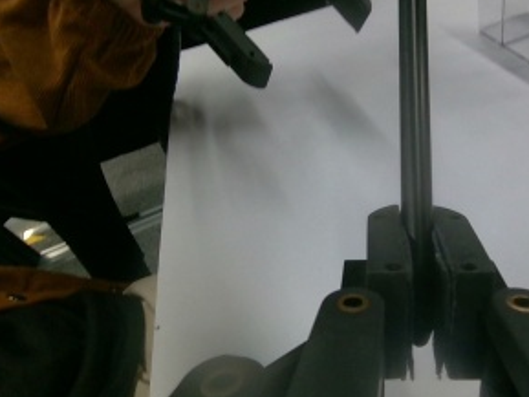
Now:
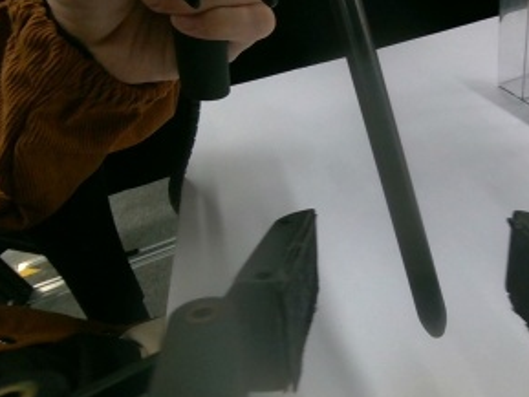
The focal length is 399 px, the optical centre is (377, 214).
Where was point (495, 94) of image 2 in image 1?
[476, 40]
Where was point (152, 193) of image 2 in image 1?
[148, 157]
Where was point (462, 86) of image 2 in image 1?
[443, 33]
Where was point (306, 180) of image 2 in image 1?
[288, 134]
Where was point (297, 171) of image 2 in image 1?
[279, 125]
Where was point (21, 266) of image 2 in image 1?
[26, 233]
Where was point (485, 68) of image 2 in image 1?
[468, 13]
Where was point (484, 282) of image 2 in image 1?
hidden
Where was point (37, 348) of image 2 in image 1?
[46, 304]
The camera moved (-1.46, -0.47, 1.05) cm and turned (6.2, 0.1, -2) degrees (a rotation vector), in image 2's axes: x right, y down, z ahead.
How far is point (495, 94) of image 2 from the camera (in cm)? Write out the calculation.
Match in image 1: (476, 40)
Lens distortion: small
With the camera's turn undone = (476, 40) rotated by (-6.2, -0.1, 2) degrees = (476, 93)
Disparity in x = 476 - 495 = -19 px
Pixels from centre = 476 - 377 = 99 px
Depth = (focal length × move right - pixels from centre × move ahead) / disparity = (399 × (-1.46) - 99 × 1.05) / (-19) = (-582.54 - 103.95) / (-19) = -686.49 / (-19) = 36.1 cm
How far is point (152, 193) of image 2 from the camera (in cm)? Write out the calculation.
Match in image 1: (148, 157)
Lens distortion: small
With the camera's turn undone = (148, 157) rotated by (-6.2, -0.1, 2) degrees = (151, 193)
Disparity in x = 151 - 152 = -1 px, too small to triangulate
Depth by eye ≈ 161.8 cm
